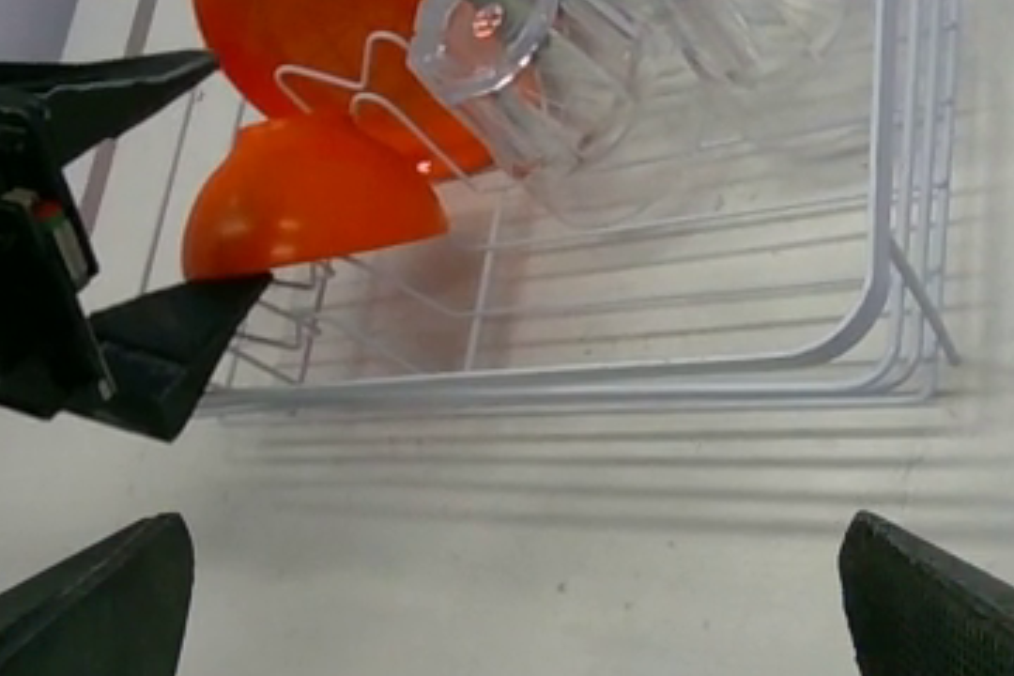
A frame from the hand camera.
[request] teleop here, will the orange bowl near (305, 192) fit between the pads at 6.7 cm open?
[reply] no
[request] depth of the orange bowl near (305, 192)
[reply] 42.8 cm
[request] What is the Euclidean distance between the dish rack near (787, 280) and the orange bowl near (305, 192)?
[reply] 18.5 cm
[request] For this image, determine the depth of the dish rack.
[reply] 40.1 cm
